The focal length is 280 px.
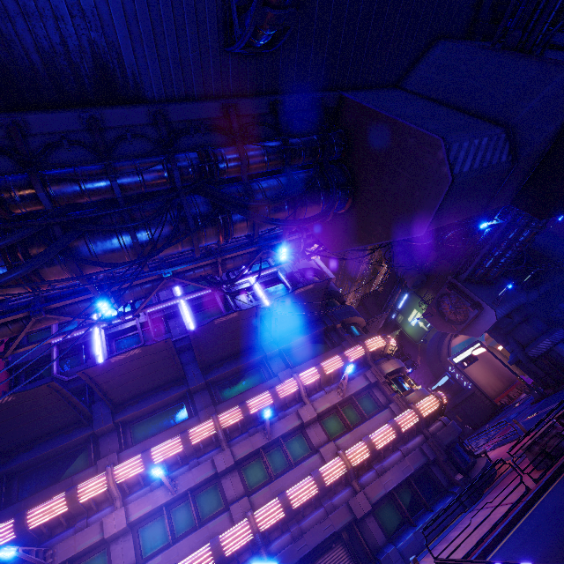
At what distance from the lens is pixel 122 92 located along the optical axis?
7.02 meters

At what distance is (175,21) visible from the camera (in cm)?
663

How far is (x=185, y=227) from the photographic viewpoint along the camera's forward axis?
316 inches

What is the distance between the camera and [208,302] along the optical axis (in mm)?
21453

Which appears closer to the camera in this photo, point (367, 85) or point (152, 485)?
point (367, 85)

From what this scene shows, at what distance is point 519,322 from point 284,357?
2649 centimetres

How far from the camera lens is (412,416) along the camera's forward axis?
1595cm

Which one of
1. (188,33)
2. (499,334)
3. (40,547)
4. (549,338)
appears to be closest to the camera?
(188,33)

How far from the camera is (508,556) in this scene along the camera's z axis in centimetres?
854

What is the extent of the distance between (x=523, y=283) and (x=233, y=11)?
3934 cm

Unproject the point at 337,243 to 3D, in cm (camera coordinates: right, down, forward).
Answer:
(239, -166, 1223)

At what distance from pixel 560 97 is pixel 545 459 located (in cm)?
1379

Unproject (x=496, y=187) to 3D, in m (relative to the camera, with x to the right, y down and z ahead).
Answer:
(6.60, -2.92, 8.68)

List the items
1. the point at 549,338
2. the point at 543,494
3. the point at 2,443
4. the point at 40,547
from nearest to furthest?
the point at 543,494, the point at 40,547, the point at 2,443, the point at 549,338

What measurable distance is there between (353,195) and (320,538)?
14.8m

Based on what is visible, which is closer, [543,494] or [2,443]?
[543,494]

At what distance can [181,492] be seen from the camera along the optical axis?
13.3 m

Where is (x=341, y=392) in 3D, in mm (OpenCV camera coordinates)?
(3589, 6673, 17016)

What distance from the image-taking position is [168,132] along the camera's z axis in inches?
308

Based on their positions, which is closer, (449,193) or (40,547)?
(449,193)

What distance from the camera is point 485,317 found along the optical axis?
1151 inches

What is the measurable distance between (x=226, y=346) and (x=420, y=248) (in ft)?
116

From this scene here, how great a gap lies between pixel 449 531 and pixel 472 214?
13.7 meters
